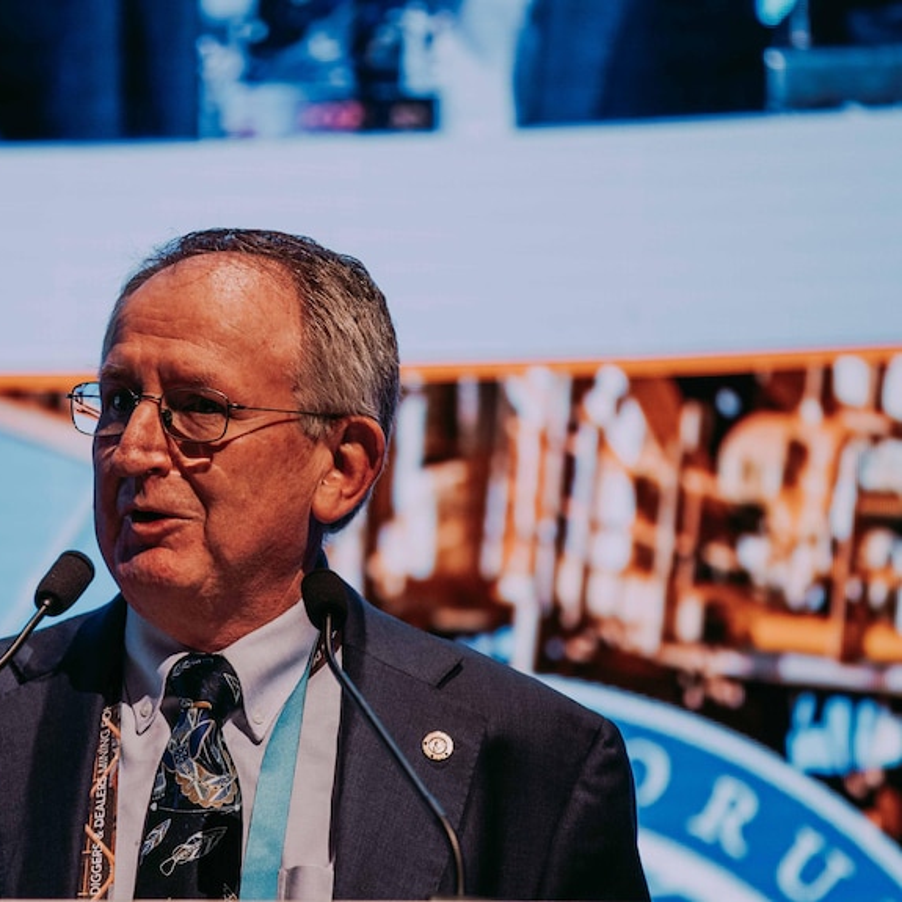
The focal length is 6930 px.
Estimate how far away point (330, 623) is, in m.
3.773
